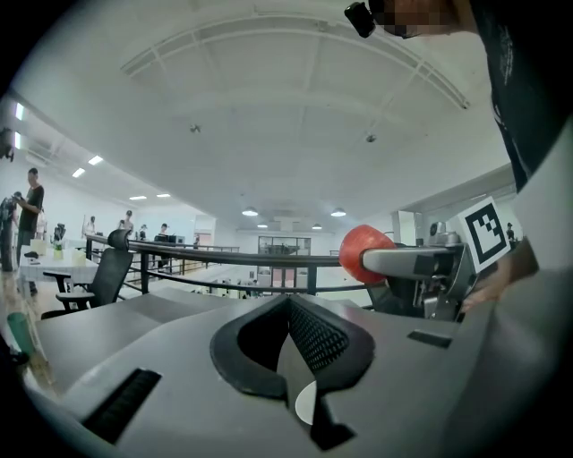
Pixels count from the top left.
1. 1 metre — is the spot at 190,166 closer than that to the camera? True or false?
false
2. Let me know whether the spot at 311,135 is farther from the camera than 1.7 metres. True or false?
true
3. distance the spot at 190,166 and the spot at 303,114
2.86 metres
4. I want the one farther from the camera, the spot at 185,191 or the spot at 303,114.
the spot at 185,191
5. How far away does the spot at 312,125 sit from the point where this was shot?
2.31 metres
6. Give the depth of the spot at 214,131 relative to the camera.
2.35 metres
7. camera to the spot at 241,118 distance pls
2.16 metres
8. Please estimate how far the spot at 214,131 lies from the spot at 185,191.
1.64 metres
